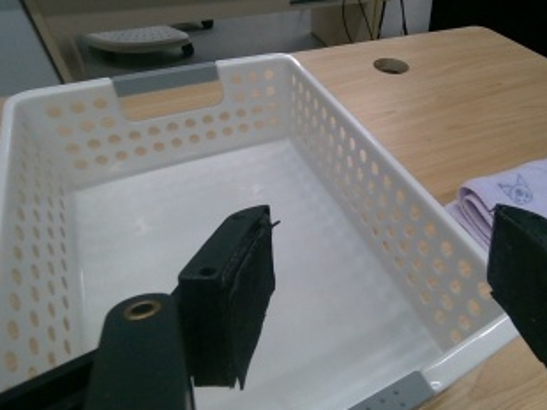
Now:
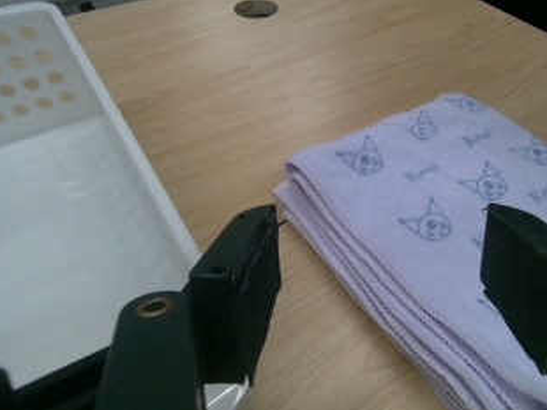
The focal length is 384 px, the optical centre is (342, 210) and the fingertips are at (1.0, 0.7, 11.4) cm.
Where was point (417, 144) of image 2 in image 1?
out of view
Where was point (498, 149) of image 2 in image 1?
out of view
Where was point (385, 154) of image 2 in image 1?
[533, 190]
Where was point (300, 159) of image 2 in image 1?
[474, 185]
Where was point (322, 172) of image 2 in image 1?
[491, 197]
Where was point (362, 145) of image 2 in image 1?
[516, 181]
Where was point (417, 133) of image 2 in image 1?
out of view
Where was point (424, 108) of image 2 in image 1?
out of view
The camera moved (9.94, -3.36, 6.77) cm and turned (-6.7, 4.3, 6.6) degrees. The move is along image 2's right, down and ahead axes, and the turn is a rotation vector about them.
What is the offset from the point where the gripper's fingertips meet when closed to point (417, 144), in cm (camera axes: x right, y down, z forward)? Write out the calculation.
In image 1: out of view, so can't triangulate
Depth ≈ 25.6 cm
Right of the camera = (x - centre x) × depth / focal length = (417 - 342) × 25.6 / 384 = 5.0 cm
Down from the camera = (y - centre y) × depth / focal length = (144 - 210) × 25.6 / 384 = -4.4 cm
From the fingertips = (right, down, depth) - fingertips = (5.0, -4.4, 25.6) - (1.0, 0.7, 11.4) = (4.0, -5.1, 14.2) cm
Between the fingers? no
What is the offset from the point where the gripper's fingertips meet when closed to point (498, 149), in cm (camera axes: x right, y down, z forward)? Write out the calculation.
In image 1: out of view, so can't triangulate
Depth ≈ 26.1 cm
Right of the camera = (x - centre x) × depth / focal length = (498 - 342) × 26.1 / 384 = 10.6 cm
Down from the camera = (y - centre y) × depth / focal length = (149 - 210) × 26.1 / 384 = -4.1 cm
From the fingertips = (right, down, depth) - fingertips = (10.6, -4.1, 26.1) - (1.0, 0.7, 11.4) = (9.6, -4.8, 14.7) cm
Between the fingers? no
